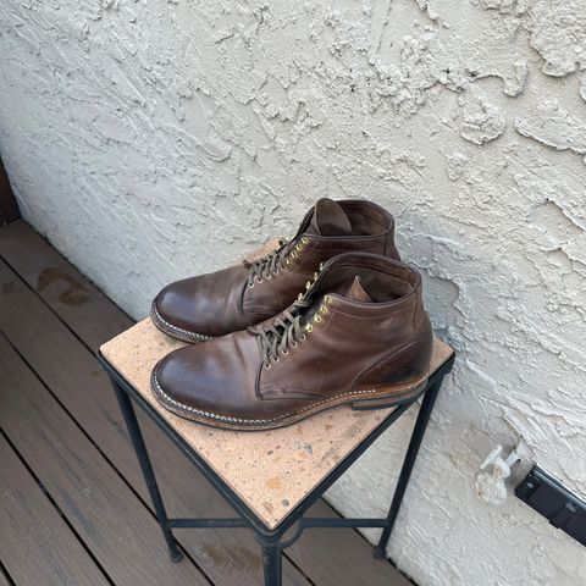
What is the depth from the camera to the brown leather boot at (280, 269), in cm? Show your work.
Opposite edges: (154, 324), (391, 214)
Physical span across the view ≈ 35.7 cm
Span in pixels = √((391 - 154)² + (324 - 214)²) = 261 px
Focal length ≈ 530 px
Depth = focal length × physical span / span in pixels = 530 × 35.7 / 261 = 72.5 cm
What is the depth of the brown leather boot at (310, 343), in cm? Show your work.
Opposite edges: (151, 375), (431, 321)
Physical span across the view ≈ 34.6 cm
Span in pixels = √((431 - 151)² + (375 - 321)²) = 285 px
Depth = focal length × physical span / span in pixels = 530 × 34.6 / 285 = 64.3 cm
